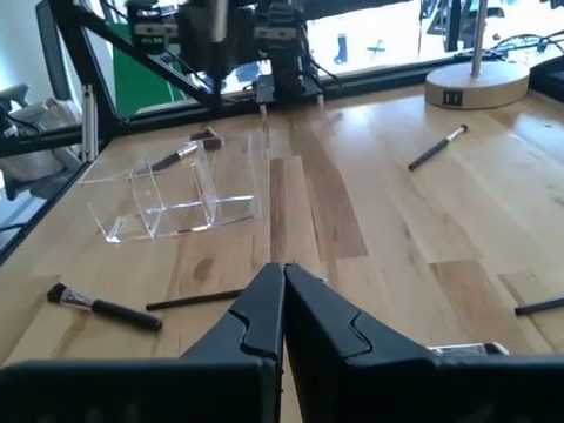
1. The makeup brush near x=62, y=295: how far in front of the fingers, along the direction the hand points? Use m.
Roughly 0.211 metres
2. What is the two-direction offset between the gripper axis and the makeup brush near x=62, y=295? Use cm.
19.1 centimetres left, 14.4 centimetres down
